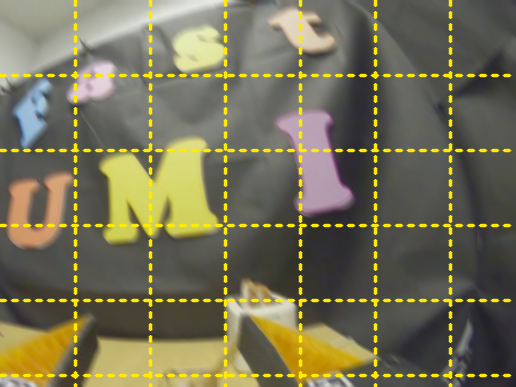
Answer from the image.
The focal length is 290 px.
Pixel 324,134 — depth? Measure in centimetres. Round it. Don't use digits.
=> seventy-seven centimetres
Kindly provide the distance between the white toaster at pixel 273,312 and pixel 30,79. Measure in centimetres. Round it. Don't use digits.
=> one hundred fifty-four centimetres
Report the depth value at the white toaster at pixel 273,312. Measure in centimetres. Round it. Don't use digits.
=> forty-eight centimetres
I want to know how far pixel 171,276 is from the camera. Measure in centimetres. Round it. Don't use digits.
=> seventy-one centimetres
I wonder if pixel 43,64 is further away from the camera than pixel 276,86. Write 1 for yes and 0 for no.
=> 1
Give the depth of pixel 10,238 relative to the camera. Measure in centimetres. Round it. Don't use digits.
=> seventy-seven centimetres
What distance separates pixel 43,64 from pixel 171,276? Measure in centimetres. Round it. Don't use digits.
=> two hundred eleven centimetres
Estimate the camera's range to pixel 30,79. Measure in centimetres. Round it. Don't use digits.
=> one hundred one centimetres
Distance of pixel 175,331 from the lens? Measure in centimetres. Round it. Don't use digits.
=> sixty-eight centimetres
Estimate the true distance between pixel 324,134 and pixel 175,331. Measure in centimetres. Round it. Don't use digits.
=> seventy-three centimetres
